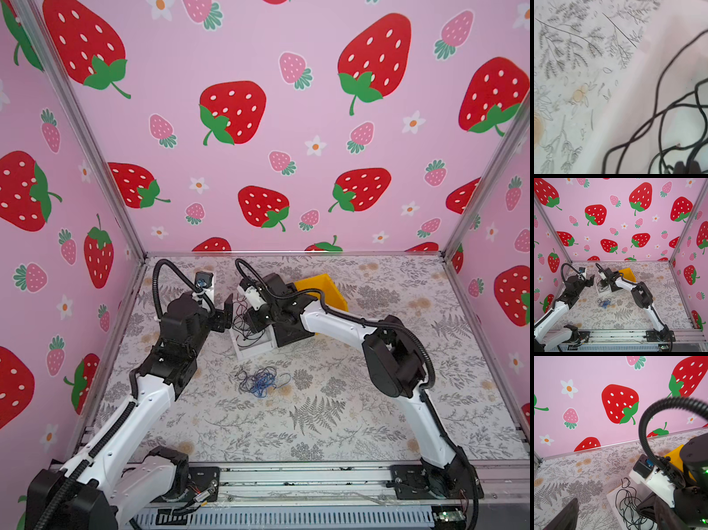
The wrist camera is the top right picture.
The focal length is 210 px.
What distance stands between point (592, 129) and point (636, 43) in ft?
0.291

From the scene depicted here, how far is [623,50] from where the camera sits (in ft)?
0.726

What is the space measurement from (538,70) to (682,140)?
188 mm

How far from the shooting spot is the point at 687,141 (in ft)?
0.547

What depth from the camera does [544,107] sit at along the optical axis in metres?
0.261

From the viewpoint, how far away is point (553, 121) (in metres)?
0.251

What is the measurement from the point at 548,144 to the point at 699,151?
154 mm

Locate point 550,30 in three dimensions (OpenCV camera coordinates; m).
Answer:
(-0.080, -0.066, 0.284)

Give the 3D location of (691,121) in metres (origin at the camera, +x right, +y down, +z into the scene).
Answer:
(0.058, 0.028, 0.168)

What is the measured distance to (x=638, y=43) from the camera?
21.3cm

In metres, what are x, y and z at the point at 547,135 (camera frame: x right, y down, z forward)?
(-0.068, 0.044, 0.252)

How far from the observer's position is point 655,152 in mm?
181

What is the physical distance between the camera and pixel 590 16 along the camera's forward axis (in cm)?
25.5

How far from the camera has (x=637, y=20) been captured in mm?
219

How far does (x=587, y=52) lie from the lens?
24.5cm

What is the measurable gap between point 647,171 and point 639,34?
12.0 centimetres
